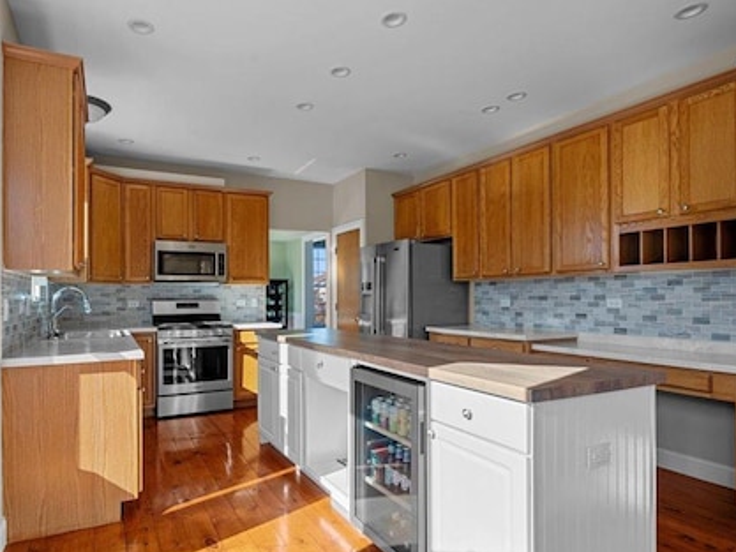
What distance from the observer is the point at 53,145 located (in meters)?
2.24

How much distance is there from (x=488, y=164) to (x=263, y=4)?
8.58 ft

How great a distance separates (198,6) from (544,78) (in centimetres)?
233

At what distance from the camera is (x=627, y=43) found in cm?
312

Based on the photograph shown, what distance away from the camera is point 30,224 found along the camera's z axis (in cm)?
218

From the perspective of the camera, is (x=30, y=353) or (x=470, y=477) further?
(x=30, y=353)

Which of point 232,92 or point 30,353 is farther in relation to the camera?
point 232,92

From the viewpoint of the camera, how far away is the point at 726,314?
10.5 feet

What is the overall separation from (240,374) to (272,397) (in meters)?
1.74

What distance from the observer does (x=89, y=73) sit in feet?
10.3

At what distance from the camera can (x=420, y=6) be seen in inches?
103

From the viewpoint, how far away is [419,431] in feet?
6.01

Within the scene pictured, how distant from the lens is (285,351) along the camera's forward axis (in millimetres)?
3065

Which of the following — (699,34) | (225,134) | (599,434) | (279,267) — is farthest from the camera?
(279,267)

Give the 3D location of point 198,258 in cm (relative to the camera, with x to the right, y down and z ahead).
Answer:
(-181, -18, 500)

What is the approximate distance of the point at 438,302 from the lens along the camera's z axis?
4.96m

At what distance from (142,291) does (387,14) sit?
149 inches

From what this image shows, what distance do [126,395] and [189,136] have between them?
292cm

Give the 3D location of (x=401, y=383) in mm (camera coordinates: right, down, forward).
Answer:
(124, 431, 1929)

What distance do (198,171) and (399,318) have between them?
2.94m

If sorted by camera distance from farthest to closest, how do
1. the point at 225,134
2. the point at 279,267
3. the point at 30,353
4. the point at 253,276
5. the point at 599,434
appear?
the point at 279,267 → the point at 253,276 → the point at 225,134 → the point at 30,353 → the point at 599,434

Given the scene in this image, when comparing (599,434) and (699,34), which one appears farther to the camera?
(699,34)

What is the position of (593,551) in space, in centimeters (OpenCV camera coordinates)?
(70, 87, 156)
